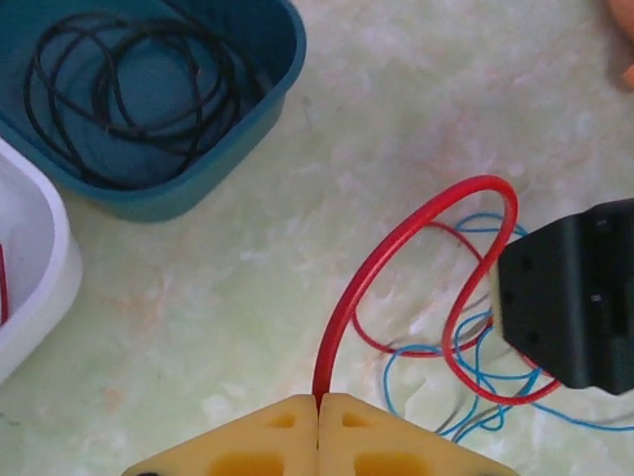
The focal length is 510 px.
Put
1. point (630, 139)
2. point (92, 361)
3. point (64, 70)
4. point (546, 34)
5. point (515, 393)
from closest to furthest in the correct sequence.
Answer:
1. point (92, 361)
2. point (515, 393)
3. point (64, 70)
4. point (630, 139)
5. point (546, 34)

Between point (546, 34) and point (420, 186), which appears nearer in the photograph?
point (420, 186)

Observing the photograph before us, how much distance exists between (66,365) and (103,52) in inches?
8.03

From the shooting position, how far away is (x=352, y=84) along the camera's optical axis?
1.173 ft

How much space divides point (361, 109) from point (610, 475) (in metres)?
0.269

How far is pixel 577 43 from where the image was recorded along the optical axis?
0.395m

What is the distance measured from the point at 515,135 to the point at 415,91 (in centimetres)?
7.7

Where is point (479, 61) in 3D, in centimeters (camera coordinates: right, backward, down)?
(12.1, -37.8, -13.2)

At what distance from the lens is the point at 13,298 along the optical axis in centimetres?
27.9

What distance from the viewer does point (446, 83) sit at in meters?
0.367

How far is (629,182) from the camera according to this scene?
35.8 centimetres

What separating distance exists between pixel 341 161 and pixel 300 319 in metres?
0.108

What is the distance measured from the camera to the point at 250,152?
331 mm

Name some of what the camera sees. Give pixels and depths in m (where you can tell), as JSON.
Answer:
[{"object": "black cable", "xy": [131, 83]}, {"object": "white bin", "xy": [34, 310], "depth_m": 0.221}, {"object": "teal bin", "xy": [280, 57], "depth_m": 0.315}, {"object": "red cable", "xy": [383, 249]}]

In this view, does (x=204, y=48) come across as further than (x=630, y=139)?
No

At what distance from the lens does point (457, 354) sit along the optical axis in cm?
30.1

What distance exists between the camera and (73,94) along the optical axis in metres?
0.326

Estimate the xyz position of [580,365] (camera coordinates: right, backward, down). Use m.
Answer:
(0.089, -0.171, 0.043)
